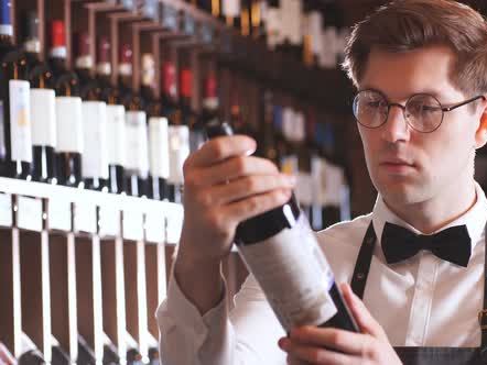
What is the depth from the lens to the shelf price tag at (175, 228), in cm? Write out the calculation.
Edges: (174, 216), (174, 243)
Actual size across the view ≈ 8.1 cm
Apparent size = 243 − 216 = 27 px
Focal length ≈ 1070 px
Depth = focal length × actual size / apparent size = 1070 × 8.1 / 27 = 321.0 cm
